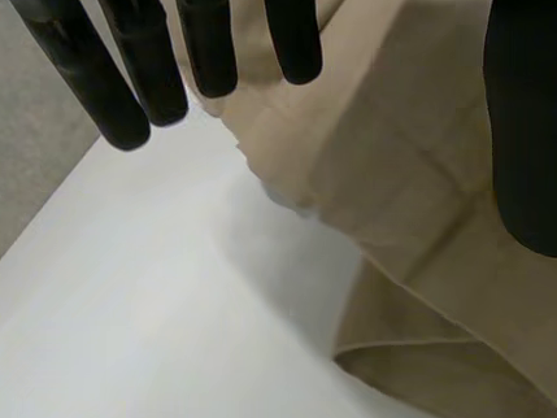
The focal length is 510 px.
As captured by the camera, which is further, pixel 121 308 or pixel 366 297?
pixel 121 308

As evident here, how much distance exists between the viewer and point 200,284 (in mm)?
272

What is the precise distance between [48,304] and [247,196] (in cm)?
21.9

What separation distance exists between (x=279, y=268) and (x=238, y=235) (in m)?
0.046

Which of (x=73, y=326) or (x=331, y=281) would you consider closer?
(x=331, y=281)

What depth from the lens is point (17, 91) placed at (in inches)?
21.84

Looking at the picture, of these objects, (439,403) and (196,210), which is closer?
(439,403)

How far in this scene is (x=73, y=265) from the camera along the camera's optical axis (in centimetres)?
41.9

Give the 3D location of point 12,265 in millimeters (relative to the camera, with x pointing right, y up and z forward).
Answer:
(-285, -61, 549)

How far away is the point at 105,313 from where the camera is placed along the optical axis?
32.8 centimetres

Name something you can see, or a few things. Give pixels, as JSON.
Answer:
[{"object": "beige cloth", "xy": [458, 225]}]

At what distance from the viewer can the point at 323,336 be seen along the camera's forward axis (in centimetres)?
19.5

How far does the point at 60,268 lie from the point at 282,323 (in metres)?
0.294

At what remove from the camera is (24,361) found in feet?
1.247

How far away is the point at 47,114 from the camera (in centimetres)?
57.8

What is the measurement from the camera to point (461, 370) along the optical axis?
0.153 m

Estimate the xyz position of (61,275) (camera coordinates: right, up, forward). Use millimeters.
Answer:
(-179, -55, 425)

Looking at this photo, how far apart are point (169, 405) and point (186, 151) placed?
0.698 feet
